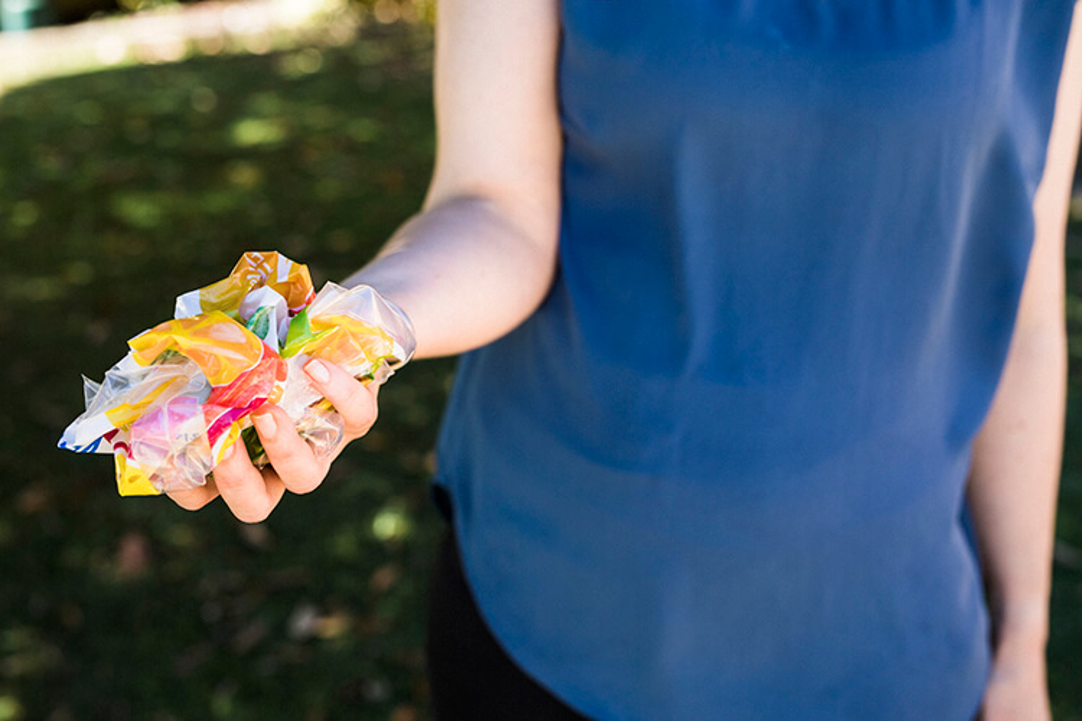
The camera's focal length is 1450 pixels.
- Which one is deeper in the image, the point at (814,361) or the crumpled plastic packaging at (235,374)?
- The point at (814,361) is deeper.
- How far off is the point at (753,146) from whoever took this picture? Measure in centimetres.
- It's 70.9 cm away.
- How far away does the point at (364,346) sit from the point where this was shot? Measure in centimetres.
- I'd say 60.0 cm.
- How far away does the point at (1029,430) sit from the point where this was shot? Measure in centimetres.
- Maybe 84.3 cm.
